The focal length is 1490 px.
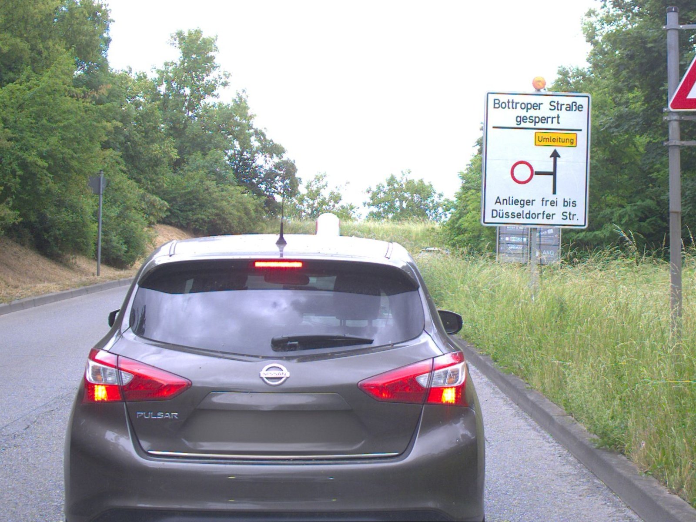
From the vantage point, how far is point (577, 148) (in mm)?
22208

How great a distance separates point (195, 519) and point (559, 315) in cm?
1096

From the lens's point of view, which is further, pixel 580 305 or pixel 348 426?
pixel 580 305

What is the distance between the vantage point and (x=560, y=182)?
2215cm

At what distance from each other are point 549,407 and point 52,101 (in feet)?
82.4

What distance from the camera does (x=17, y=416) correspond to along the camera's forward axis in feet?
40.4

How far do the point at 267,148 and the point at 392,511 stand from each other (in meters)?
73.5

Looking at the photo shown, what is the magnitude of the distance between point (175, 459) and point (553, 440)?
5.97 metres

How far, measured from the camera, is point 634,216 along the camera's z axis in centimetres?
3335

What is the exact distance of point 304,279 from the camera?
6.20m

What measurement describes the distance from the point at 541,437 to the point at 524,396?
2.50 meters

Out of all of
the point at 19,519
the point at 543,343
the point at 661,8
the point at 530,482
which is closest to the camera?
the point at 19,519

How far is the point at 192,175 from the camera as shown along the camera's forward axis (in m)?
74.2

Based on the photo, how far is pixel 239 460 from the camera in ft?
19.0

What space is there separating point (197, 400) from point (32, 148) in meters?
28.9

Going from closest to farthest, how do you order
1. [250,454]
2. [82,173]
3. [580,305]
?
1. [250,454]
2. [580,305]
3. [82,173]

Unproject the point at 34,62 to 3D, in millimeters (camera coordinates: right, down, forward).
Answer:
(-7827, -4929, 37329)

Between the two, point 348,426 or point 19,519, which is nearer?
point 348,426

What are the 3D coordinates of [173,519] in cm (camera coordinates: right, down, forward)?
(-67, 99, 573)

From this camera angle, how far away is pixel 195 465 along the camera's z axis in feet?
19.0

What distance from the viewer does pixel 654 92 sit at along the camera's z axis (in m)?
36.4

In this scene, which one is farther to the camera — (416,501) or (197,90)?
(197,90)

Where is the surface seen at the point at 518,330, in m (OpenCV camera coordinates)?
(1.95, 0.79, 16.98)
